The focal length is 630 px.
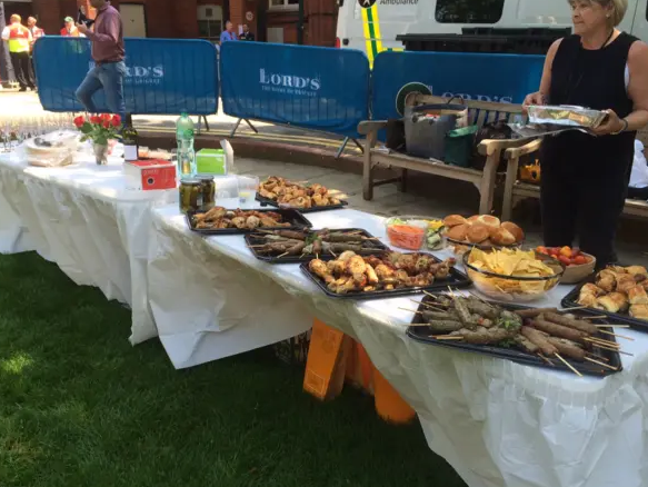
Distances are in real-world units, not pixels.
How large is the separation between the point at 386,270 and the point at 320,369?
38.5 inches

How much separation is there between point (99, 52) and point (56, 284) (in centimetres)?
421

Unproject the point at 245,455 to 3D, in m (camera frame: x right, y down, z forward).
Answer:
(-0.34, 0.91, 2.73)

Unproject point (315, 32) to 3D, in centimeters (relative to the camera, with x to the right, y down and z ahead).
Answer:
(-25, -596, 1799)

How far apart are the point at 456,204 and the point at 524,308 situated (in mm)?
4847

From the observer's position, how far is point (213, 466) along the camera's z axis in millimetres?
2630

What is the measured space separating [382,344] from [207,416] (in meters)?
1.28

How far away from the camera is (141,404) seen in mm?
3046

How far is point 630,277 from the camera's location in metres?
2.15

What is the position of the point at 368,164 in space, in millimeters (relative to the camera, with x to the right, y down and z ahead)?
(462, -827, 6614)

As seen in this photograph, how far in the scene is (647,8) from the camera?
20.0 feet

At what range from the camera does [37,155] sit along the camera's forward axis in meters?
4.11

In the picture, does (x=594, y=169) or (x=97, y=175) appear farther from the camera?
(x=97, y=175)

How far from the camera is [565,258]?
2.30 meters

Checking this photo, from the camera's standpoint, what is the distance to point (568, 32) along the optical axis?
6541mm

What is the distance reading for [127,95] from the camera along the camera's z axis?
9475mm

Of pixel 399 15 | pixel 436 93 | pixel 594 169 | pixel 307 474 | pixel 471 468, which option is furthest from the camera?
pixel 399 15

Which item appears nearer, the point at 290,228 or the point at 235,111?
the point at 290,228

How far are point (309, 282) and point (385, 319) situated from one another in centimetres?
40

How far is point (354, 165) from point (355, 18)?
2242 millimetres

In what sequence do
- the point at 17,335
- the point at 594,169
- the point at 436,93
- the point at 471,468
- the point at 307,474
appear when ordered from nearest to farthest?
the point at 471,468
the point at 307,474
the point at 594,169
the point at 17,335
the point at 436,93

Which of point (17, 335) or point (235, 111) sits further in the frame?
point (235, 111)

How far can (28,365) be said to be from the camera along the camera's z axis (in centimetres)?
338
